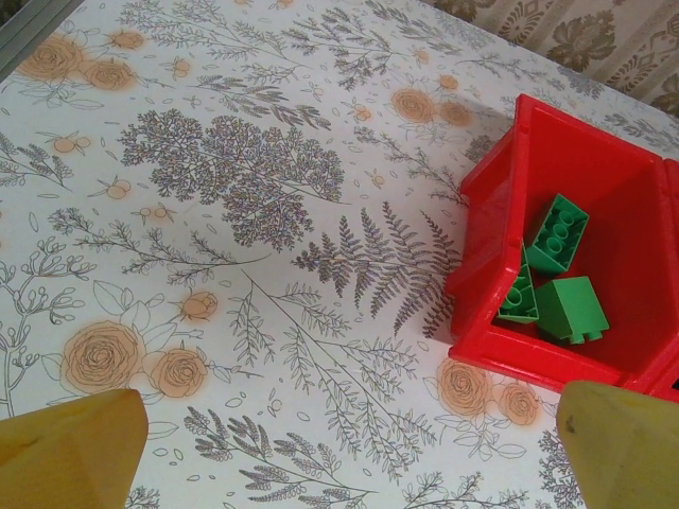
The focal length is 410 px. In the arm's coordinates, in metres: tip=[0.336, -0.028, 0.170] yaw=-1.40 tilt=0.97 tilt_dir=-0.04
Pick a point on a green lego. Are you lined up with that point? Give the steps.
Green lego: pixel (569, 308)
Where the gripper would land if lowered straight down: (270, 445)
Gap right in the image ≈ 0.189 m
Gap up in the image ≈ 0.082 m
Image right, in the arm's axes = (cos(yaw), sin(yaw)) = (cos(-1.40), sin(-1.40)) = (0.170, -0.985)
Image up, in the arm's axes = (-sin(yaw), cos(yaw)) = (0.985, 0.170)
Move = gap right × image right + gap up × image up = 0.189 × (0.170, -0.985) + 0.082 × (0.985, 0.170) = (0.113, -0.172) m
Goal = tip + move = (0.336, -0.028) + (0.113, -0.172) = (0.449, -0.200) m
Distance to move = √(0.113² + (-0.172)²) = 0.206 m
Lined up (within 0.02 m)? 0.206 ≥ 0.02, so no
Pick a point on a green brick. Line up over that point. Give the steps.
Green brick: pixel (517, 308)
Where the gripper would land if lowered straight down: (270, 445)
Gap right in the image ≈ 0.161 m
Gap up in the image ≈ 0.087 m
Image right, in the arm's axes = (cos(yaw), sin(yaw)) = (cos(-1.40), sin(-1.40)) = (0.170, -0.985)
Image up, in the arm's axes = (-sin(yaw), cos(yaw)) = (0.985, 0.170)
Move = gap right × image right + gap up × image up = 0.161 × (0.170, -0.985) + 0.087 × (0.985, 0.170) = (0.113, -0.144) m
Goal = tip + move = (0.336, -0.028) + (0.113, -0.144) = (0.449, -0.172) m
Distance to move = √(0.113² + (-0.144)²) = 0.183 m
Lined up before the move (within 0.02 m)? 0.183 ≥ 0.02, so no
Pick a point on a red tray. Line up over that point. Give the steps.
Red tray: pixel (550, 154)
Where the gripper would land if lowered straight down: (270, 445)
Gap right in the image ≈ 0.186 m
Gap up in the image ≈ 0.195 m
Image right, in the arm's axes = (cos(yaw), sin(yaw)) = (cos(-1.40), sin(-1.40)) = (0.170, -0.985)
Image up, in the arm's axes = (-sin(yaw), cos(yaw)) = (0.985, 0.170)
Move = gap right × image right + gap up × image up = 0.186 × (0.170, -0.985) + 0.195 × (0.985, 0.170) = (0.224, -0.150) m
Goal = tip + move = (0.336, -0.028) + (0.224, -0.150) = (0.560, -0.178) m
Distance to move = √(0.224² + (-0.150)²) = 0.270 m
Lined up before the move (within 0.02 m)? 0.270 ≥ 0.02, so no
